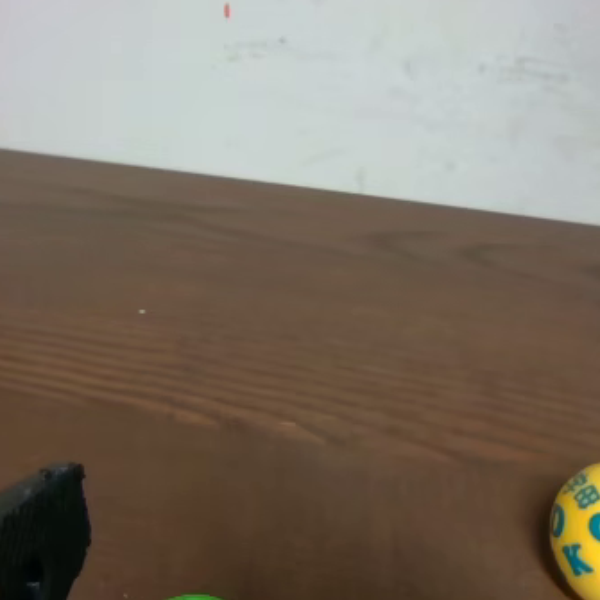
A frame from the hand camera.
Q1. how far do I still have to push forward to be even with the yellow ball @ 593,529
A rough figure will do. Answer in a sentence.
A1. The approach depth from the fingertips to the yellow ball @ 593,529 is about 9 centimeters.

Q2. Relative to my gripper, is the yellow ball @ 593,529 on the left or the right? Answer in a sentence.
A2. To grasp the yellow ball @ 593,529, the jaws have to slide right.

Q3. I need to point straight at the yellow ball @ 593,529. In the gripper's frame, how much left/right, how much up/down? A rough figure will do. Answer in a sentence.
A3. Move the gripper 9 centimeters to the right and 12 centimeters down.

